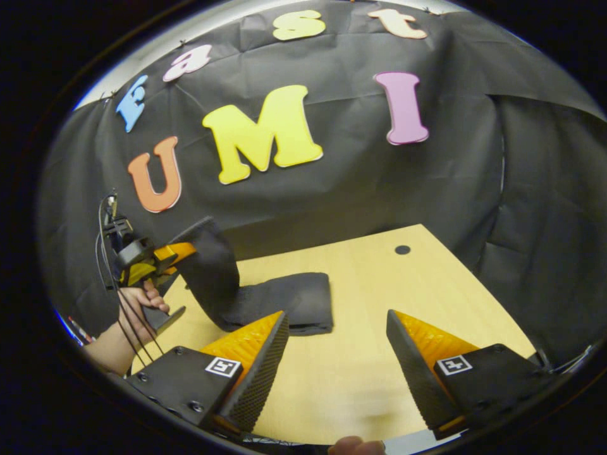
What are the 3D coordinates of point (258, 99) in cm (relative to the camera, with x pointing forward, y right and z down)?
(60.8, -19.2, -53.6)

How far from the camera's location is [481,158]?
0.577 meters

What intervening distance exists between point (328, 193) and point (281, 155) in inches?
9.46

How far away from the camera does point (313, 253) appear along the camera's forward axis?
31.79 inches

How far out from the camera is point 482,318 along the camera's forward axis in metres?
0.282

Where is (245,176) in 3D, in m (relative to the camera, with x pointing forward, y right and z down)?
(0.746, -0.231, -0.221)

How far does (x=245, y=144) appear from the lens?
2.256 ft

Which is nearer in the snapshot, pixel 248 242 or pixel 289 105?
pixel 289 105

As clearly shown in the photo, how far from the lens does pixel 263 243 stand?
0.869 metres

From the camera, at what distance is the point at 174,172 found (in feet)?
2.455

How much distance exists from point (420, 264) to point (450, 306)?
202 mm

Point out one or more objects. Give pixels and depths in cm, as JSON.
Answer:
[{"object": "dark jeans", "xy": [284, 303], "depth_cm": 53.5}]

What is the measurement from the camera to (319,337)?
0.437 m

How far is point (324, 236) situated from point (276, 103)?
2.051 ft

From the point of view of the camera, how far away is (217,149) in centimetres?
70.2

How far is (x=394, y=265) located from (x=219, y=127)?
85.0cm

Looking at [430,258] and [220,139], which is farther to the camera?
[220,139]

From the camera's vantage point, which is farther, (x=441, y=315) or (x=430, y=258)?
(x=430, y=258)
